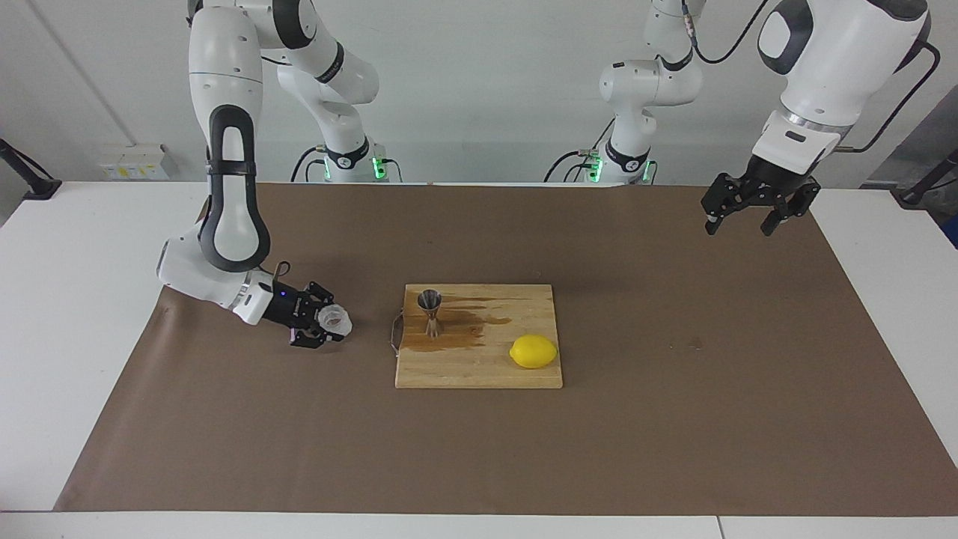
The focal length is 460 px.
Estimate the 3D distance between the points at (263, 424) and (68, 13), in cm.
154.4
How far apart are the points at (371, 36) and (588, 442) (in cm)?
142.4
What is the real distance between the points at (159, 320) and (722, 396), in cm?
118.1
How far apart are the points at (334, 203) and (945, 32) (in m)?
2.110
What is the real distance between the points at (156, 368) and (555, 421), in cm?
80.2
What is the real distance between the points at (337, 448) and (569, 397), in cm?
44.6
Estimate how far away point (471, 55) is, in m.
1.611
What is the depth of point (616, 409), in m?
0.889
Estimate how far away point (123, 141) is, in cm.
184.2
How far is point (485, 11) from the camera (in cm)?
148.6
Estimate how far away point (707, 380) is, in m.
0.922
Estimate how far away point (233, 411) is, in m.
0.879
